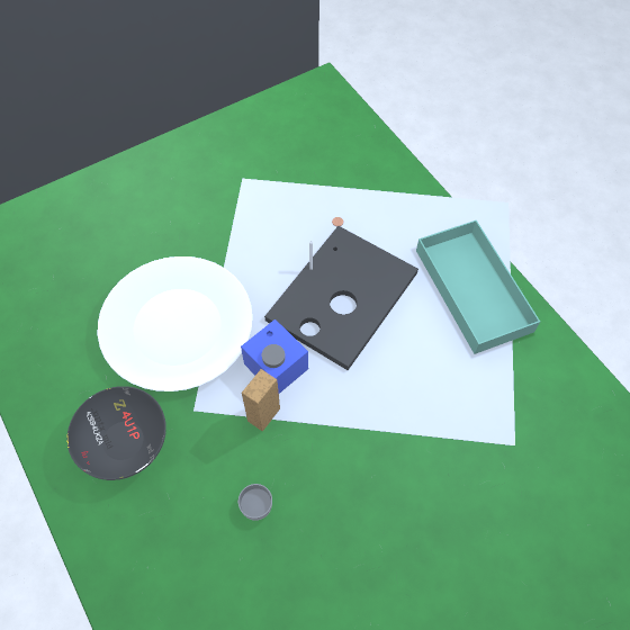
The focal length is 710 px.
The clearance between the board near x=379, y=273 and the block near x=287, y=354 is 14 millimetres.
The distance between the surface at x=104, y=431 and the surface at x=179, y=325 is 190 millimetres.
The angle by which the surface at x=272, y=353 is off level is 0 deg.
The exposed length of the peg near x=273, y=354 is 10 millimetres.
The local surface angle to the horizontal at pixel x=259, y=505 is 0 deg.
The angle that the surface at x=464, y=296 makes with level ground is 0 deg.
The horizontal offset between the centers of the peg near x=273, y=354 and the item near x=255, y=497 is 189 millimetres.
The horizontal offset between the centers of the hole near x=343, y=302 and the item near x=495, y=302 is 206 millimetres.
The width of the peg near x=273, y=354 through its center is 32 millimetres.
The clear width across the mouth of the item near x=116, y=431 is 128 millimetres.
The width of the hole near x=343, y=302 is 42 millimetres.
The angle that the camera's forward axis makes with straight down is 29 deg.
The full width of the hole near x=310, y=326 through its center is 31 millimetres.
